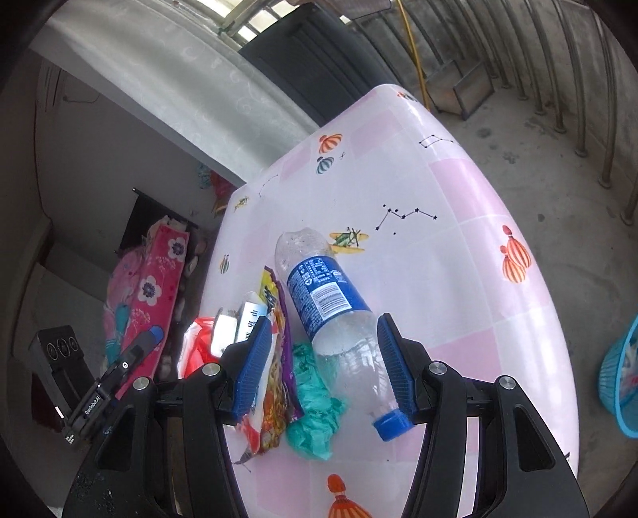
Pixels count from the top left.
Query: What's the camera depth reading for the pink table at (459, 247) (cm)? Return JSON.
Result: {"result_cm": 19.0}
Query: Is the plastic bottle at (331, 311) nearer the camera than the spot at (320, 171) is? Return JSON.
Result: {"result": true}
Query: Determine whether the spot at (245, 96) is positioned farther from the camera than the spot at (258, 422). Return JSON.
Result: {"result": true}
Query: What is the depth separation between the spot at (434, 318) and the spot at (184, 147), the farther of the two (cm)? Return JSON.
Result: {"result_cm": 49.2}
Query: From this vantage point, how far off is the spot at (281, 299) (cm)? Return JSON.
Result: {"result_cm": 23.9}
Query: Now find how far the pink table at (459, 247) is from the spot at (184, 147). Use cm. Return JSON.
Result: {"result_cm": 85.9}
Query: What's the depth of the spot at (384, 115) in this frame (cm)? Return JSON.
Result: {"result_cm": 36.7}
